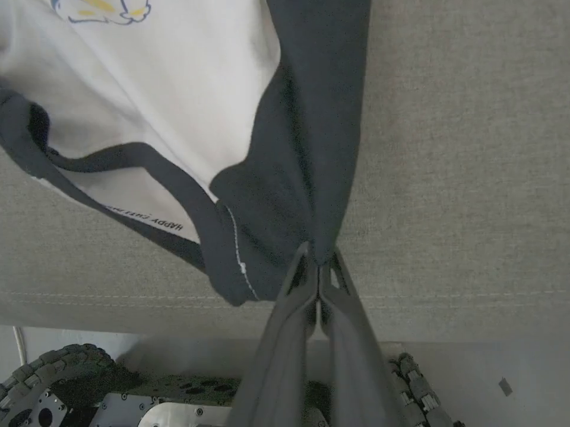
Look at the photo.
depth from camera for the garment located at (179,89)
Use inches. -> 6.3 in.
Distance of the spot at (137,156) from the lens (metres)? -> 0.178 m.
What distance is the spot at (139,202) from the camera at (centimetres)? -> 18.0 cm.
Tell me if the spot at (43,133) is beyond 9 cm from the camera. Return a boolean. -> True
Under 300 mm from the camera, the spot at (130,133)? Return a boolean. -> True
